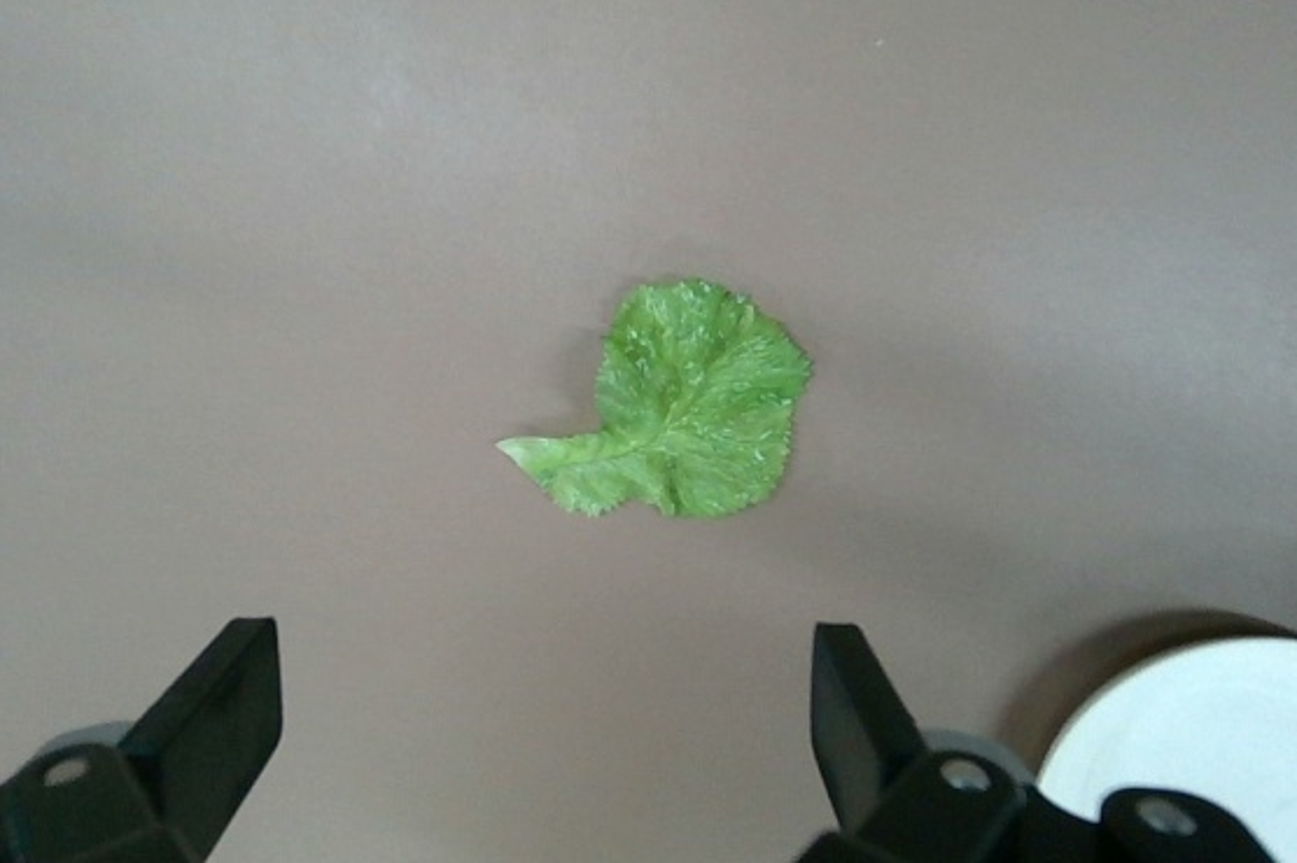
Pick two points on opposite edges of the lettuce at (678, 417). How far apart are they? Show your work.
True size ≈ 14.5 cm
Endpoints: (594, 515), (767, 316)
Apparent size = sqrt((767 - 594)^2 + (515 - 316)^2) = 264 px
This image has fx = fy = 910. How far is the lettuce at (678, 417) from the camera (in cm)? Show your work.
Distance from the camera = focal length * true size / apparent size = 910 * 14.5 / 264 = 50.0 cm
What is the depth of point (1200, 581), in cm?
48.2
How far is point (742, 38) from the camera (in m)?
0.47
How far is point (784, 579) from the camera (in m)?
0.50
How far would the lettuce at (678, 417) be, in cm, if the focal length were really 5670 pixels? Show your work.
Distance from the camera = focal length * true size / apparent size = 5670 * 14.5 / 264 = 311.4 cm
